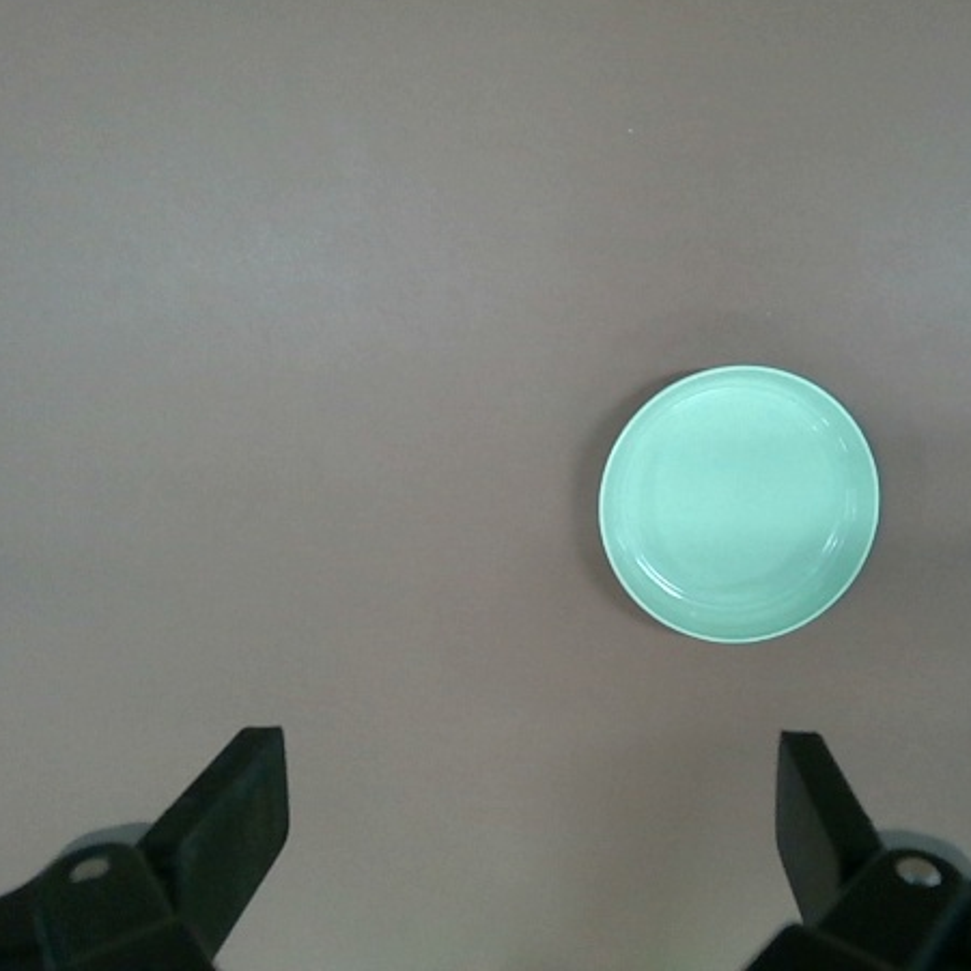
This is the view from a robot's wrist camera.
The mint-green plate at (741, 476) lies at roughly 61 cm from the camera.
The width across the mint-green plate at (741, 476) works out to 20 cm.
